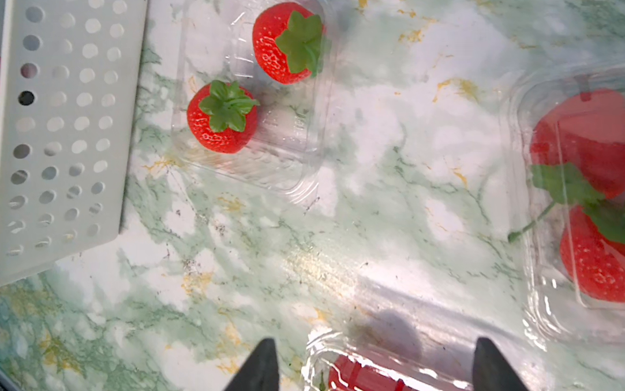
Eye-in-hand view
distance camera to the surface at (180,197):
11.6 in
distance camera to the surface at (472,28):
6.9 in
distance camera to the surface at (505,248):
7.3 in
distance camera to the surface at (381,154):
8.3 in
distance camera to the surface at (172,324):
12.6 in
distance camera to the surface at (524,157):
6.8 in
